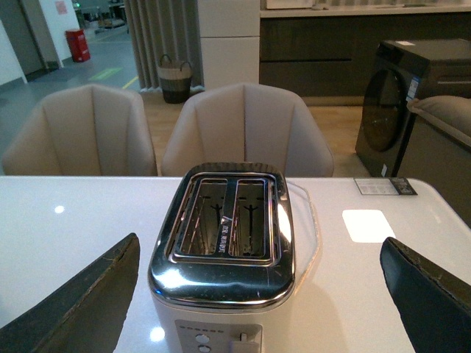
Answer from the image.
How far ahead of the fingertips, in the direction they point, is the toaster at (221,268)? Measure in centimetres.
~13.3 cm.
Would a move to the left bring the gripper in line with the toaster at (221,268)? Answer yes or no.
Yes.
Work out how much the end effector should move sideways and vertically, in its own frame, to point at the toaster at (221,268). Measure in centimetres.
Left 2.2 cm and down 15.3 cm.
